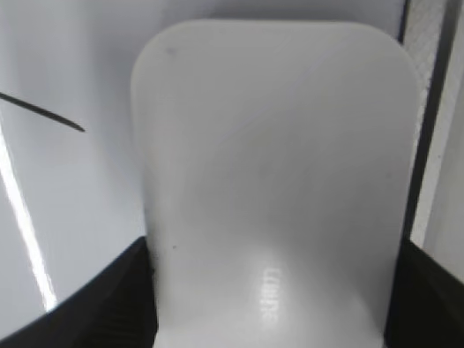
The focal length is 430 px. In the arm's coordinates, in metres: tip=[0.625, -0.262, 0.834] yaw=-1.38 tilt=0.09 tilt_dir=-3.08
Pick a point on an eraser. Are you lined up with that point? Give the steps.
Eraser: at (272, 154)
Going straight down, the gripper lands at: (269, 263)
Offset right in the picture: about 0.000 m
Offset up in the picture: about 0.037 m
Picture right, in the arm's axes = (cos(yaw), sin(yaw)) = (cos(-1.38), sin(-1.38)) = (0.190, -0.982)
Picture up, in the arm's axes = (-sin(yaw), cos(yaw)) = (0.982, 0.190)
Move = offset right * picture right + offset up * picture up = 0.000 * (0.190, -0.982) + 0.037 * (0.982, 0.190) = (0.036, 0.007) m
New position = tip + move = (0.625, -0.262) + (0.036, 0.007) = (0.661, -0.255) m
Distance to move = sqrt(0.036^2 + 0.007^2) = 0.037 m
Lined up (within 0.02 m)? 0.037 >= 0.02, so no
